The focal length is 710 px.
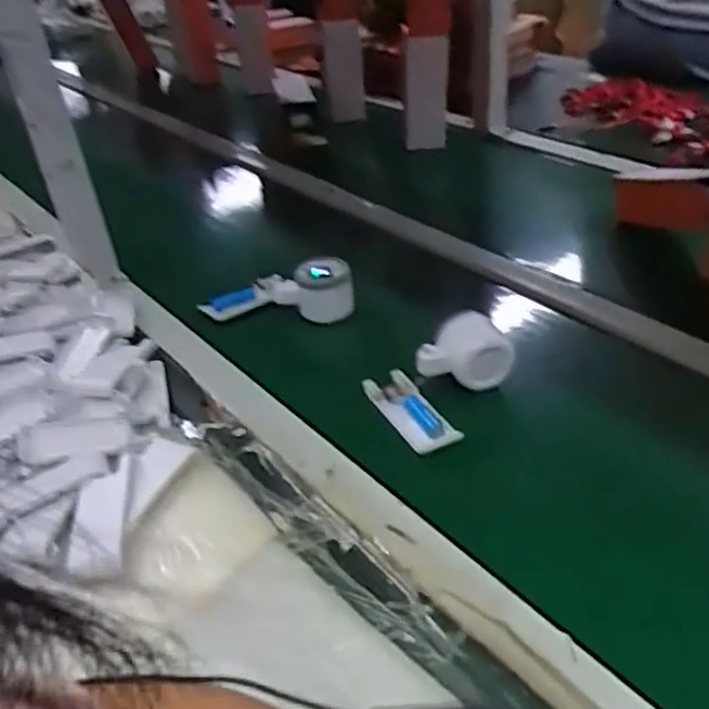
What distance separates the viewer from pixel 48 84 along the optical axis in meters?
1.522

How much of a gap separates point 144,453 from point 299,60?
1.206 metres

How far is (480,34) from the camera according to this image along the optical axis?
1.326m

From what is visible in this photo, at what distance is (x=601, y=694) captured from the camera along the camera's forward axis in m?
0.410

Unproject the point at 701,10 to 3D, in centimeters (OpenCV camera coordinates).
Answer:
(58.3, -57.8, 119.5)

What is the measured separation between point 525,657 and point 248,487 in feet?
0.802

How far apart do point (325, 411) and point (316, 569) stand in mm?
318

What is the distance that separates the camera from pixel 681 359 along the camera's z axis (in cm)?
68.2

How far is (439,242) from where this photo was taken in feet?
2.954

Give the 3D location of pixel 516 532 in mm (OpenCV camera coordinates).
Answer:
(177, 195, 778)

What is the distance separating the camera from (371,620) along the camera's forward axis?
459mm

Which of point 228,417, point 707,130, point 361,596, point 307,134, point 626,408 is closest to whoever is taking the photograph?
point 361,596

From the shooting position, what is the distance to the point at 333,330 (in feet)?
2.516

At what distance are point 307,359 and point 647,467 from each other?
0.373 metres

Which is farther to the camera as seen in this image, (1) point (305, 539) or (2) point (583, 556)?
(2) point (583, 556)

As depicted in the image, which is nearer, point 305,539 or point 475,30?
point 305,539

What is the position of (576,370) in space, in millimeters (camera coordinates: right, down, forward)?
(224, 16, 719)

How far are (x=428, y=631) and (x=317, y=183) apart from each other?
2.508 ft

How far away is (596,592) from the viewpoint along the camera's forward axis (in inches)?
29.48

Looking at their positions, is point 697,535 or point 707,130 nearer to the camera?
point 697,535

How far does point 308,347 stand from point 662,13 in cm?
93.7

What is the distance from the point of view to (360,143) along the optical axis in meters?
1.382

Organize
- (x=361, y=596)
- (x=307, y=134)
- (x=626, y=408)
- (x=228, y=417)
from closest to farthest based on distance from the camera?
(x=361, y=596) < (x=228, y=417) < (x=626, y=408) < (x=307, y=134)
